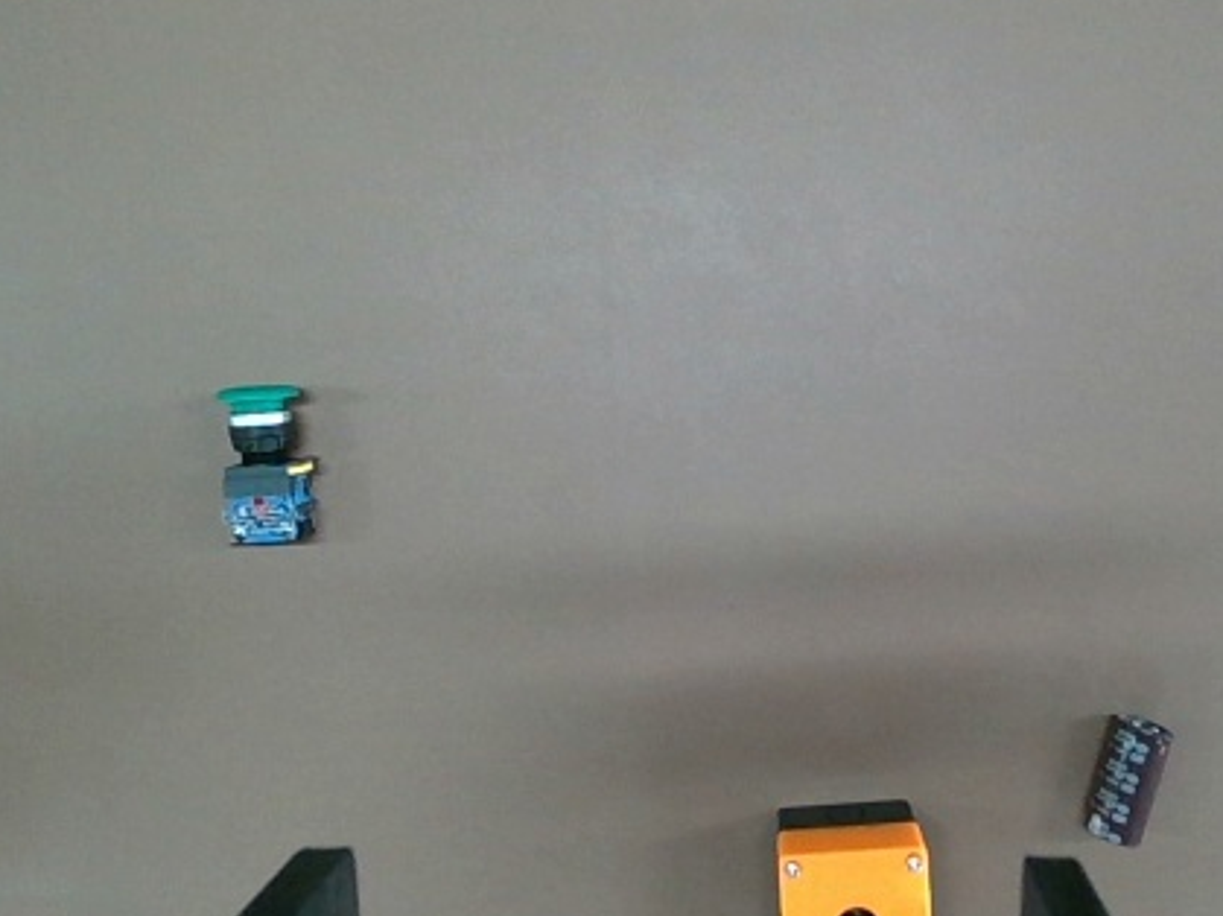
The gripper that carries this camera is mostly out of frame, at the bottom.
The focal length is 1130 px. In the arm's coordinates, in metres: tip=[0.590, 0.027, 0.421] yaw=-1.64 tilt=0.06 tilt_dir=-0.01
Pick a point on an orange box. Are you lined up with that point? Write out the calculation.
Orange box: pixel (856, 862)
Where the gripper would land: (749, 544)
Error right in the image: about 0.051 m
Error up in the image: about -0.149 m
Image right, in the arm's axes = (cos(yaw), sin(yaw)) = (cos(-1.64), sin(-1.64)) = (-0.069, -0.998)
Image up, in the arm's axes = (-sin(yaw), cos(yaw)) = (0.998, -0.069)
Move = error right * image right + error up * image up = 0.051 * (-0.069, -0.998) + (-0.149) * (0.998, -0.069) = (-0.152, -0.041) m
Target = tip + move = (0.590, 0.027) + (-0.152, -0.041) = (0.438, -0.014) m
Distance to move = sqrt((-0.152)^2 + (-0.041)^2) = 0.157 m
Lined up (within 0.02 m)? 0.157 >= 0.02, so no
